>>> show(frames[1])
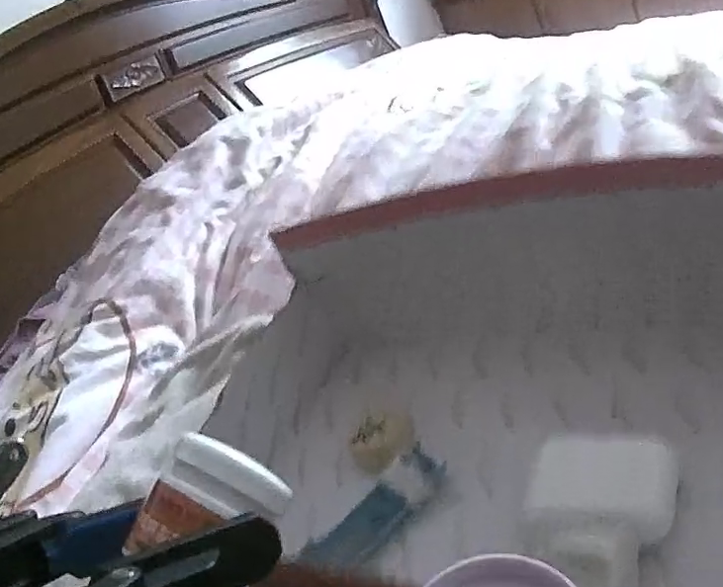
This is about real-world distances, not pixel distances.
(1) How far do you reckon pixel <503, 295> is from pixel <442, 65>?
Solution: The distance of pixel <503, 295> from pixel <442, 65> is about 953 millimetres.
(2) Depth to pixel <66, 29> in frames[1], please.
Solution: Looking through the camera, pixel <66, 29> in frames[1] is about 1129 millimetres away.
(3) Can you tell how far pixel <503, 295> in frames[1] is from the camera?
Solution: Relative to the camera, pixel <503, 295> in frames[1] sits at a depth of 296 millimetres.
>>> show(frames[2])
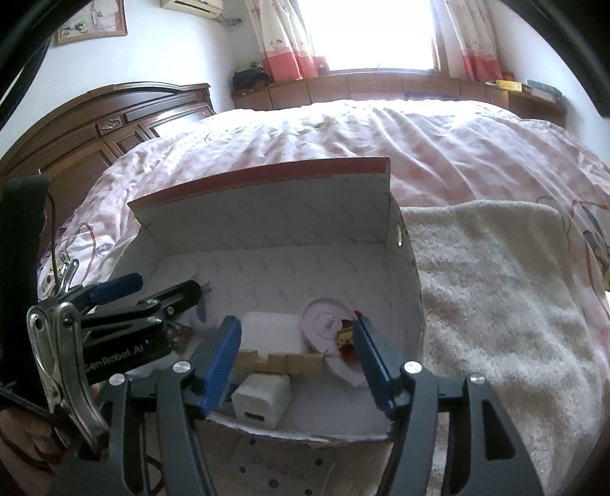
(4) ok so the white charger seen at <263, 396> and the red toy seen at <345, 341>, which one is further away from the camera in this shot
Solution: Looking at the white charger seen at <263, 396> and the red toy seen at <345, 341>, the one further back is the red toy.
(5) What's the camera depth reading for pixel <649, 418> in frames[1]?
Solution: As far as I can tell, pixel <649, 418> in frames[1] is 221 millimetres from the camera.
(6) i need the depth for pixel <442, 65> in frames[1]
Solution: The depth of pixel <442, 65> in frames[1] is 1131 millimetres.
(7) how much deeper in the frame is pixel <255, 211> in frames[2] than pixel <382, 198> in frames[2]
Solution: The extra depth of pixel <255, 211> in frames[2] over pixel <382, 198> in frames[2] is 38 millimetres.
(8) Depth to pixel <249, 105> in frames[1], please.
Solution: The camera is separated from pixel <249, 105> in frames[1] by 1416 millimetres.
